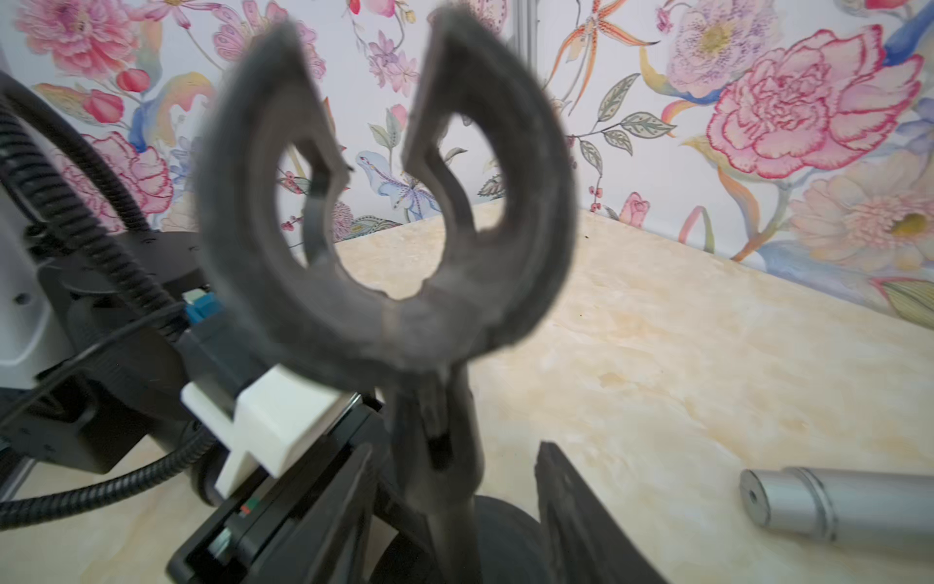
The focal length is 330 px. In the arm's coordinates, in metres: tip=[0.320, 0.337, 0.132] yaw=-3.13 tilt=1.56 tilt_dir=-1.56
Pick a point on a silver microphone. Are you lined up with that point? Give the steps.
Silver microphone: pixel (838, 506)
Going straight down, the gripper lands at: (458, 466)
Offset right in the image ≈ 0.176 m
Offset up in the image ≈ 0.034 m (as if seen from straight overhead; perspective puts the point's pixel below the landing spot)
Image right, in the arm's axes = (cos(yaw), sin(yaw)) = (cos(-3.13), sin(-3.13)) = (-1.000, -0.012)
Image up, in the arm's axes = (-sin(yaw), cos(yaw)) = (0.012, -1.000)
Move = offset right × image right + offset up × image up = 0.176 × (-1.000, -0.012) + 0.034 × (0.012, -1.000) = (-0.176, -0.036) m
Goal = tip + move = (0.320, 0.337) + (-0.176, -0.036) = (0.144, 0.301) m
Distance to move = √((-0.176)² + (-0.036)²) = 0.180 m
Lined up (within 0.02 m)? 0.180 ≥ 0.02, so no
